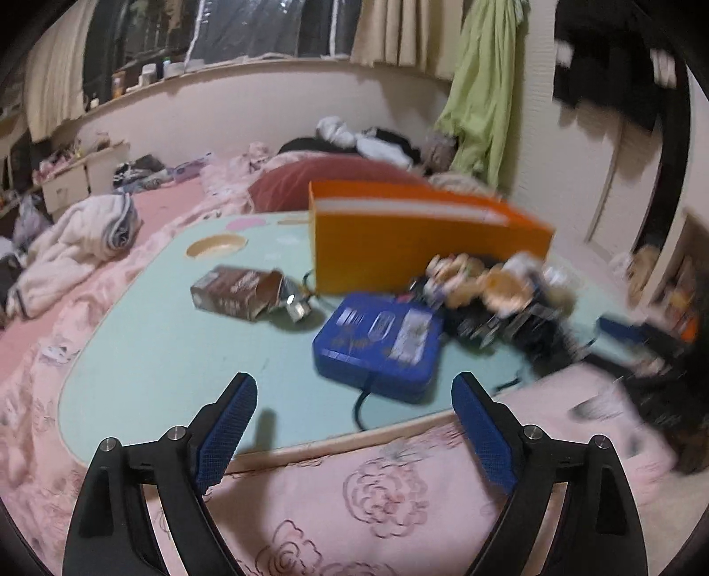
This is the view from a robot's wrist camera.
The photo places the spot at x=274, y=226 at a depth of 35 cm.
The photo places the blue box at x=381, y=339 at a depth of 14 cm.
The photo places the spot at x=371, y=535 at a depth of 8 cm.
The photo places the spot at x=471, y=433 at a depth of 9 cm.
